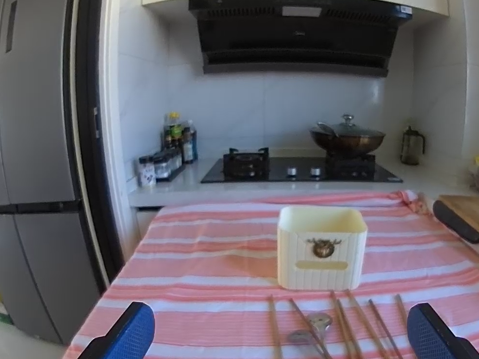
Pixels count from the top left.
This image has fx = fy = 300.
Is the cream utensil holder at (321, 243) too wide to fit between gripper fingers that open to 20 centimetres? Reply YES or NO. NO
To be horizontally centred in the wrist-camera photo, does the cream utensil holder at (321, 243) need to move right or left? left
